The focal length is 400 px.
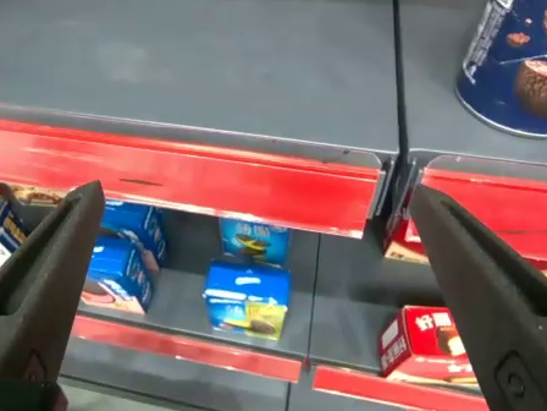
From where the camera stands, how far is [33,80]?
0.752ft

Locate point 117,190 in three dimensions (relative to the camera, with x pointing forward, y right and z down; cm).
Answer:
(22.6, -9.2, -0.9)

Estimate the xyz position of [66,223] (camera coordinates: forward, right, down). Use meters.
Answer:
(0.093, -0.051, 0.004)

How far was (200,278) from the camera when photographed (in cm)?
57.7

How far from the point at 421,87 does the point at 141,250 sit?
392 millimetres

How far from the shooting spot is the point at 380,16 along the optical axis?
0.269 metres

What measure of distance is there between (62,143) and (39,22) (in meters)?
0.119

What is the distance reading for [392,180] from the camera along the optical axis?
0.217 meters

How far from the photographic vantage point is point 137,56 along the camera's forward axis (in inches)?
9.56

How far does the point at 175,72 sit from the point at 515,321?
21.1 cm

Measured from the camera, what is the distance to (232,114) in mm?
213

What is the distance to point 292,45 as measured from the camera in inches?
9.85

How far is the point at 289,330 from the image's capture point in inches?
21.74

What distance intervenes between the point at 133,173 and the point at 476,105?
0.595ft

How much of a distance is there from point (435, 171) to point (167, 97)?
145 millimetres

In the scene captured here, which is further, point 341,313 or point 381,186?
point 341,313

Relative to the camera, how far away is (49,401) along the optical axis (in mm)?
59

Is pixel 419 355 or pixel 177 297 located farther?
pixel 177 297

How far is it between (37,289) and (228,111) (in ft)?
0.513

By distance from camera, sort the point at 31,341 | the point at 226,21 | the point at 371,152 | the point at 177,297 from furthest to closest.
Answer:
the point at 177,297, the point at 226,21, the point at 371,152, the point at 31,341

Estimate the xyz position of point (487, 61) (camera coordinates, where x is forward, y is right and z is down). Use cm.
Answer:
(19.4, 9.7, -6.6)

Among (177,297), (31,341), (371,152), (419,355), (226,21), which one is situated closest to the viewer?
(31,341)

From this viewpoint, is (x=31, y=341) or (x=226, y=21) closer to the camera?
(x=31, y=341)
